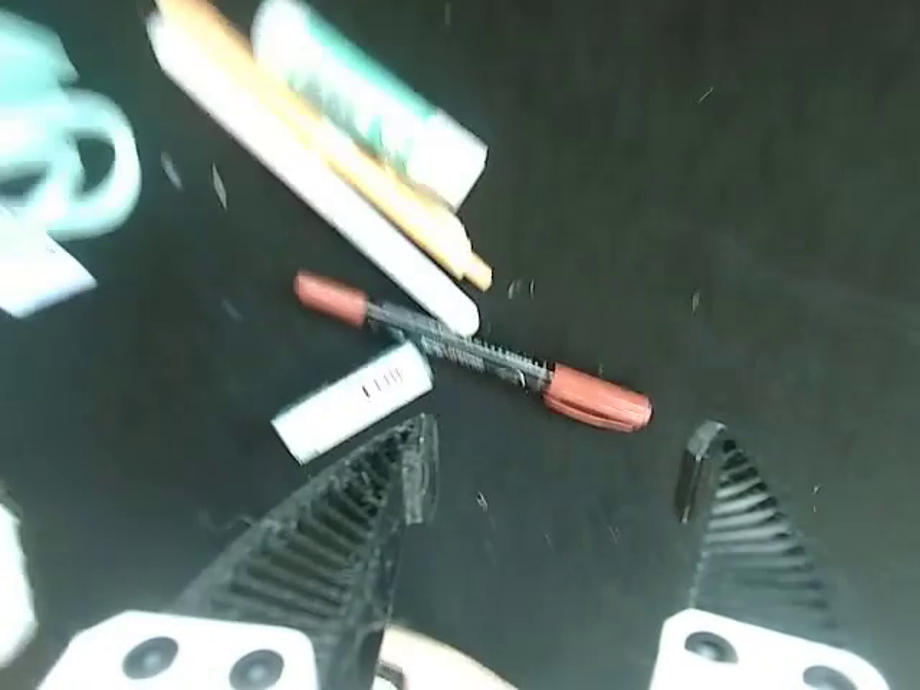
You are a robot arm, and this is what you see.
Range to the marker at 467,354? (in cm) About 26.1 cm.
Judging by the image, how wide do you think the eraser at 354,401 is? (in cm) That'd be about 2.1 cm.
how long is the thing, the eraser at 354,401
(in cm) I'd say 6.3 cm.
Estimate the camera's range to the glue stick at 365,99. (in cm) It's about 24.4 cm away.
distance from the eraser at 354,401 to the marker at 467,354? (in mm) Looks like 49 mm.
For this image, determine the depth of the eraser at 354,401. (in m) Depth: 0.249 m.
